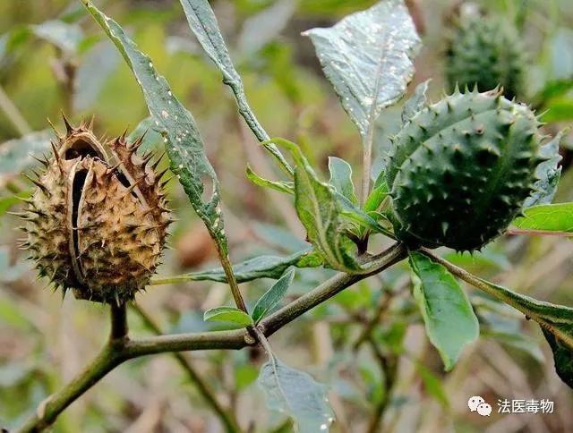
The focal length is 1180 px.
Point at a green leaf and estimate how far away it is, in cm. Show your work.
Position in the image: (252, 269)
Endpoints: (153, 284), (321, 258)
Span in pixels = √((321 - 153)² + (284 - 258)²) = 170 px
True span ≈ 3.9 cm
Distance from the camera = focal length · true span / span in pixels = 1180 · 3.9 / 170 = 27.1 cm
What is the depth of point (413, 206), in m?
0.244
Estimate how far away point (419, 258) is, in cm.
24.6
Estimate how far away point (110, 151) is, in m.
0.269
